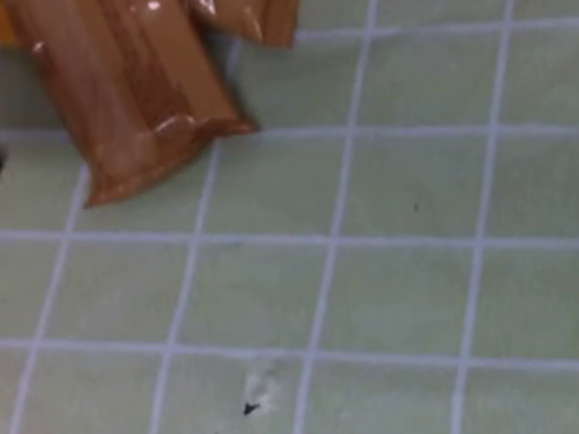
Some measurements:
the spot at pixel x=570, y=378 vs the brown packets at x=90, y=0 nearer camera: the spot at pixel x=570, y=378
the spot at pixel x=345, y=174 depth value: 0.388m
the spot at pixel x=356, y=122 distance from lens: 0.396m
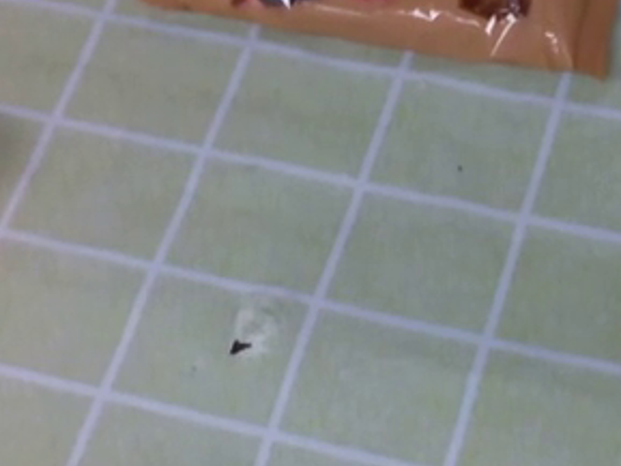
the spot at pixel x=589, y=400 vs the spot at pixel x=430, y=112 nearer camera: the spot at pixel x=589, y=400
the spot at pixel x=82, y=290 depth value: 0.372m
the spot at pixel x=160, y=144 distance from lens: 0.393m
